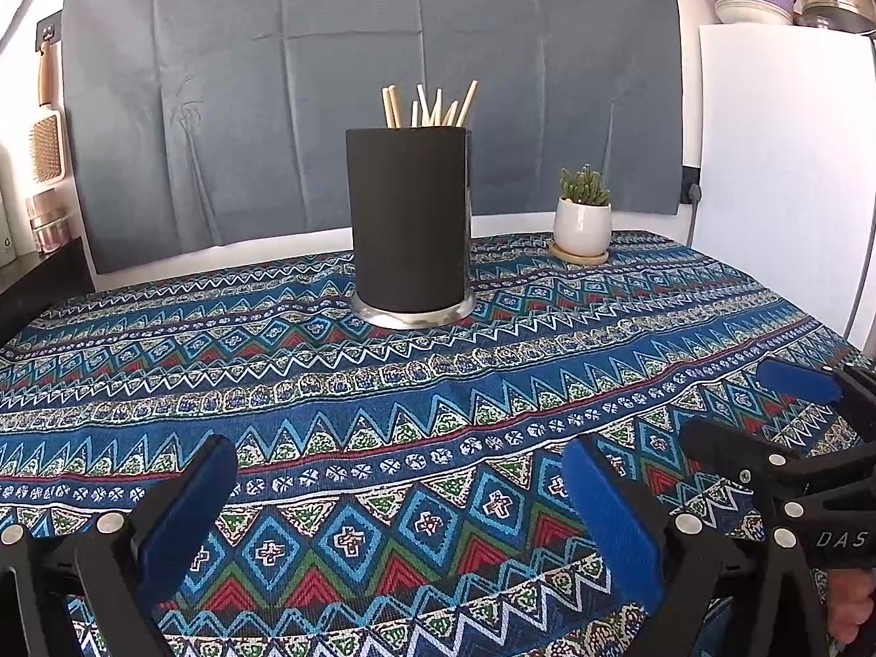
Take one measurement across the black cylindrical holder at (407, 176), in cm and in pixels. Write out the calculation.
Real span ≈ 9.8 cm
Edge pixels: (352, 230), (470, 226)
Span in the image = √((470 - 352)² + (230 - 226)²) = 118 px
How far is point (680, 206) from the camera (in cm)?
72.8
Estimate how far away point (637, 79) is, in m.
0.580
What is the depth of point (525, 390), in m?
0.257
